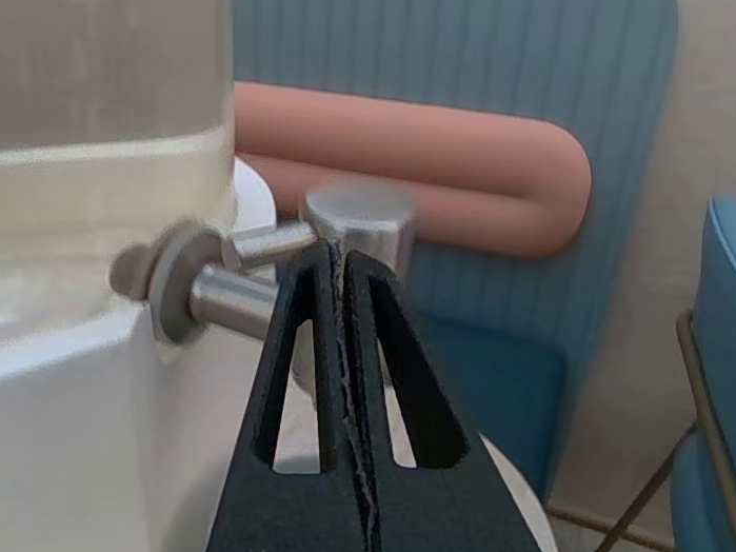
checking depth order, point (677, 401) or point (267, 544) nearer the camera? Point (267, 544) is closer to the camera.
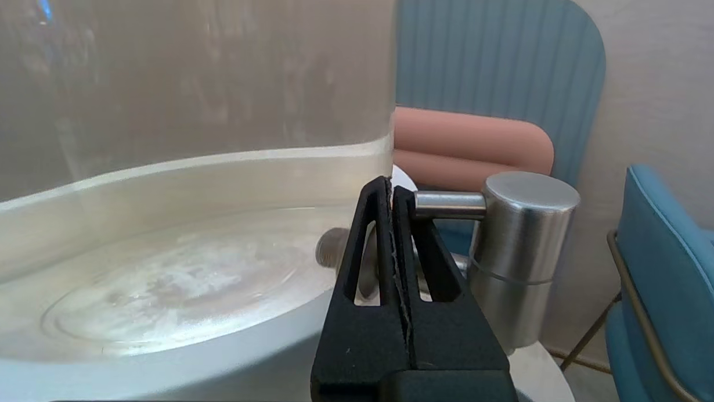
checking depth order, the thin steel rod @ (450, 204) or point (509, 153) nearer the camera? The thin steel rod @ (450, 204) is closer to the camera.
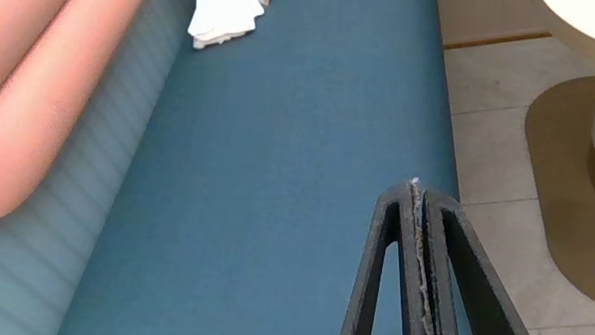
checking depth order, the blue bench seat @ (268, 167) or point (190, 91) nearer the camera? The blue bench seat @ (268, 167) is closer to the camera.
